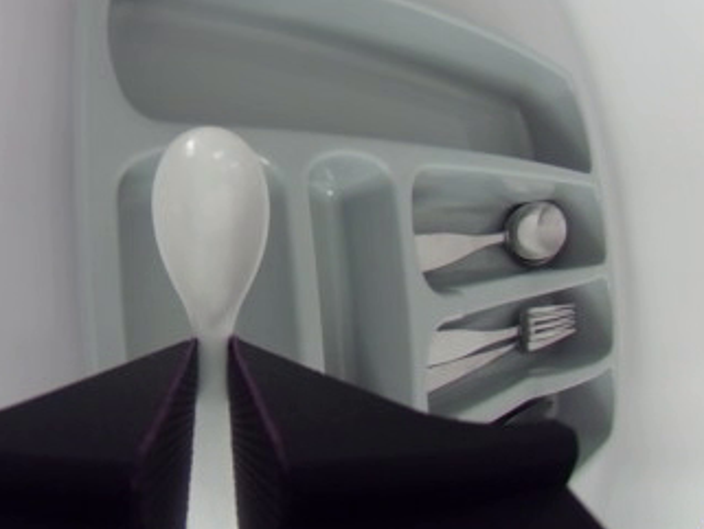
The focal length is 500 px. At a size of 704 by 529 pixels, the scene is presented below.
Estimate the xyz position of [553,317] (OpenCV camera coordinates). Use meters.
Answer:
(0.151, 0.040, 0.347)

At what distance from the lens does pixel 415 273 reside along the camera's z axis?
0.200 m

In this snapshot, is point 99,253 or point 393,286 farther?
point 393,286

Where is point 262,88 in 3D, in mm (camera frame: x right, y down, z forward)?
(-39, -80, 214)

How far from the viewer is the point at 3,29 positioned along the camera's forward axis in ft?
0.449

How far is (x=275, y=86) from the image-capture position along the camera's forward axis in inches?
8.65

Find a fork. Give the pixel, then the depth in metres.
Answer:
[536, 321], 0.337 metres

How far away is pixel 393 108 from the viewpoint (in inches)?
10.89

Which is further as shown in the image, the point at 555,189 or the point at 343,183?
the point at 555,189

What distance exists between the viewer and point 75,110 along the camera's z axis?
0.131 m

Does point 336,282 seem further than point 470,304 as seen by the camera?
No

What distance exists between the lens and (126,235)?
0.501 ft

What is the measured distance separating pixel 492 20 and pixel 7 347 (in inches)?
17.28

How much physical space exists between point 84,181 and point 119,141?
0.055 ft

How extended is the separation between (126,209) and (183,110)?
0.057 meters

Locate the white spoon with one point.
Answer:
(211, 233)

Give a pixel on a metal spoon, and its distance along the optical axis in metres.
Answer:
(518, 233), 0.333 metres

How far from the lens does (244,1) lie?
0.630 feet

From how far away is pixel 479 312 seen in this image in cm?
29.1

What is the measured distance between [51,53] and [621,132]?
0.655m

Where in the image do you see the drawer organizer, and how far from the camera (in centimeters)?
[284, 71], 22.4 centimeters
